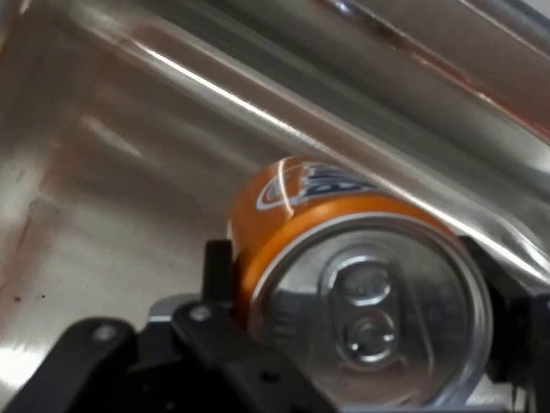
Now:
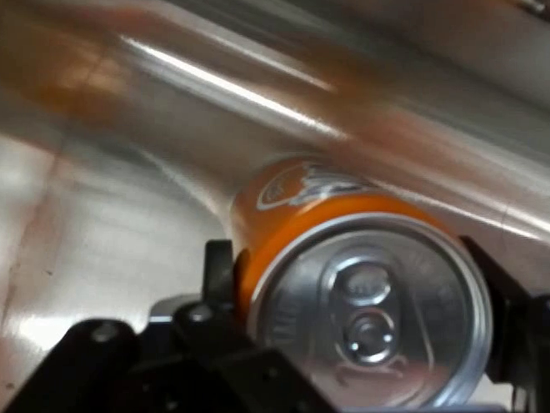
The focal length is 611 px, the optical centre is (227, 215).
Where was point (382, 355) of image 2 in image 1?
moved
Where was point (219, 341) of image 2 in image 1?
on the gripper
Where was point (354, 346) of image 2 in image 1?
moved
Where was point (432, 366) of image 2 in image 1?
moved
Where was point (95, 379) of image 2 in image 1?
on the gripper
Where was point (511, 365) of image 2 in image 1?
on the gripper
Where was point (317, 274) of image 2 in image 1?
moved
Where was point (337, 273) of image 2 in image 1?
moved
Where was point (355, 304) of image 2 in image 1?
moved
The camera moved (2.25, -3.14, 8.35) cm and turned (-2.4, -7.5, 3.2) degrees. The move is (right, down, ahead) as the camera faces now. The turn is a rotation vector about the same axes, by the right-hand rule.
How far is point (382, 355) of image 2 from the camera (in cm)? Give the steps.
Same point in image 1: it moved, so can't triangulate
Depth ≈ 13.9 cm
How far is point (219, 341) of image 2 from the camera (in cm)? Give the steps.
Same point in image 1: it moves with the camera, so can't triangulate
Depth ≈ 11.4 cm
